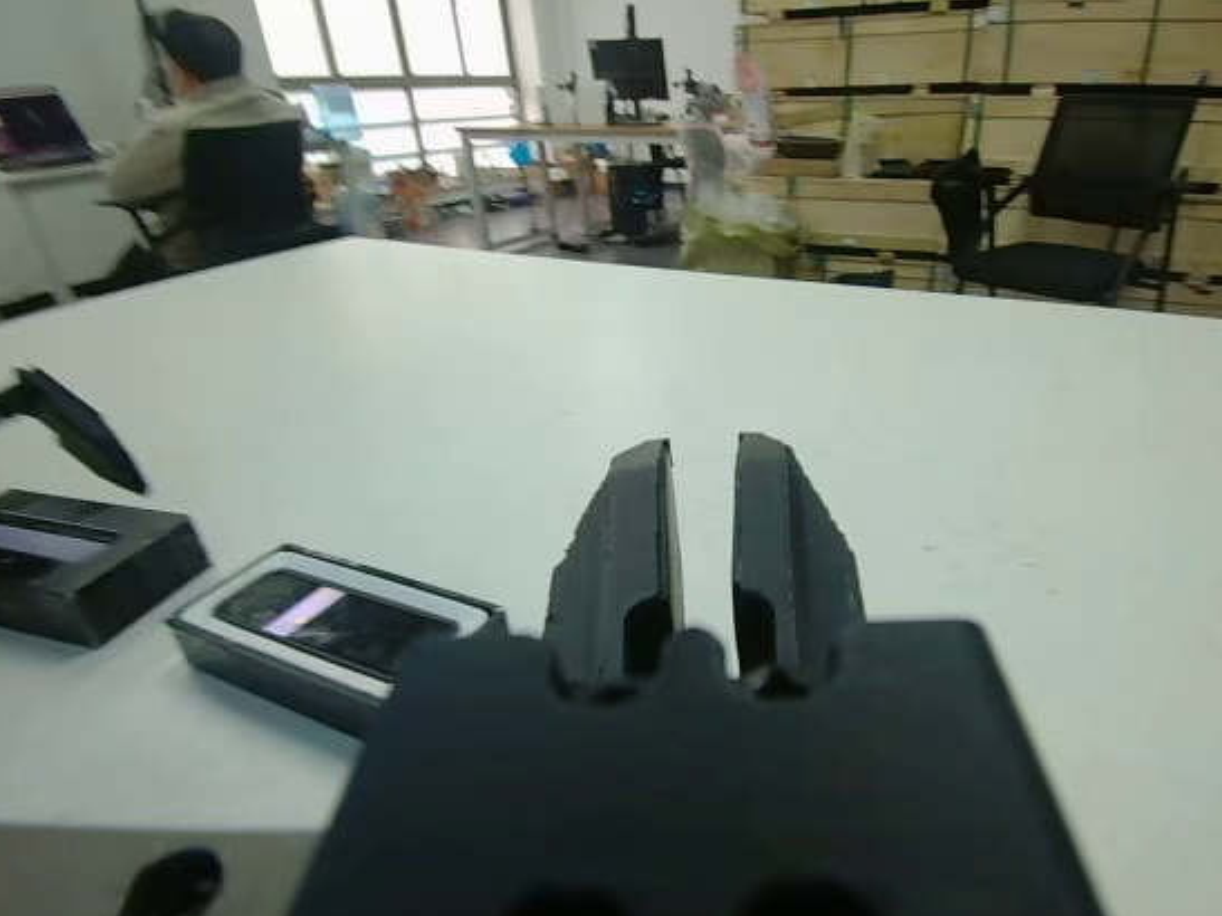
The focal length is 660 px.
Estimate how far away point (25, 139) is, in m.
1.87
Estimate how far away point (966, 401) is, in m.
0.42
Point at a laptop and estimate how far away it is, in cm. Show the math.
Position in the image: (25, 126)
Edges: (28, 89), (37, 166)
Size in pixels = sqrt((37 - 28)^2 + (166 - 89)^2) = 78 px
True size ≈ 23.2 cm
Distance = focal length * true size / size in pixels = 660 * 23.2 / 78 = 196.3 cm
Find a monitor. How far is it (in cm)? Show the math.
Position in the image: (631, 63)
Edges: (593, 69), (664, 69)
Size in pixels = 664 - 593 = 71 px
True size ≈ 35.9 cm
Distance = focal length * true size / size in pixels = 660 * 35.9 / 71 = 333.7 cm
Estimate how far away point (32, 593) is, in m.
0.23
